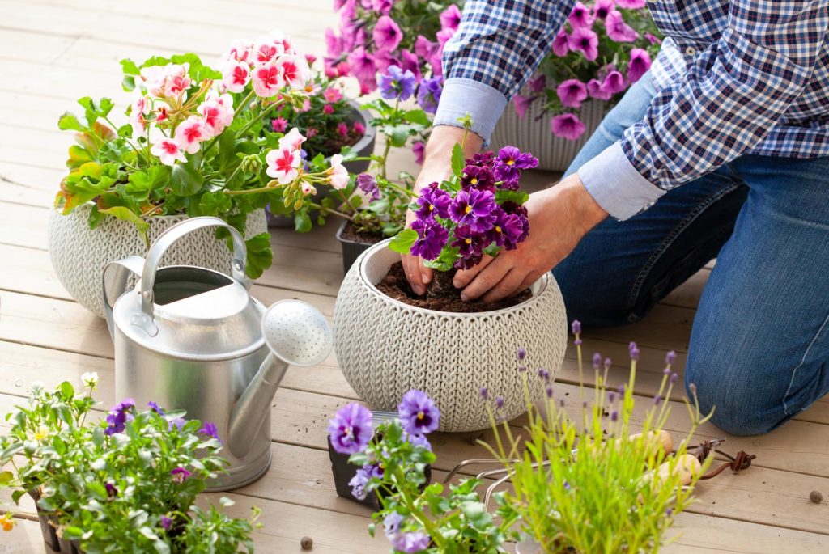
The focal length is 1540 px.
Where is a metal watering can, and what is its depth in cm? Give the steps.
Location: (207, 346)
Edge pixels: (130, 256), (269, 463)
Apparent size = √((269 - 130)² + (463 - 256)²) = 249 px
Actual size ≈ 29.1 cm
Depth = focal length × actual size / apparent size = 1540 × 29.1 / 249 = 180.0 cm
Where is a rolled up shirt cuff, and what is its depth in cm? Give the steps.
Location: (618, 183)
Edge pixels: (589, 161), (648, 208)
Apparent size = √((648 - 589)² + (208 - 161)²) = 75 px
Actual size ≈ 9.3 cm
Depth = focal length × actual size / apparent size = 1540 × 9.3 / 75 = 191.0 cm
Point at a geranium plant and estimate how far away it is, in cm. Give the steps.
Location: (192, 141)
Edge pixels: (57, 196), (306, 99)
Apparent size = √((306 - 57)² + (196 - 99)²) = 267 px
Actual size ≈ 34.6 cm
Depth = focal length × actual size / apparent size = 1540 × 34.6 / 267 = 199.6 cm
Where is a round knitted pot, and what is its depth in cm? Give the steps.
Location: (444, 346)
Edge pixels: (334, 331), (559, 365)
Apparent size = √((559 - 334)² + (365 - 331)²) = 228 px
Actual size ≈ 27.9 cm
Depth = focal length × actual size / apparent size = 1540 × 27.9 / 228 = 188.4 cm
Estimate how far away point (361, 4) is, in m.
2.60
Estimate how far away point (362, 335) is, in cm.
190.2
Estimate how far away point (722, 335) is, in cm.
205.7
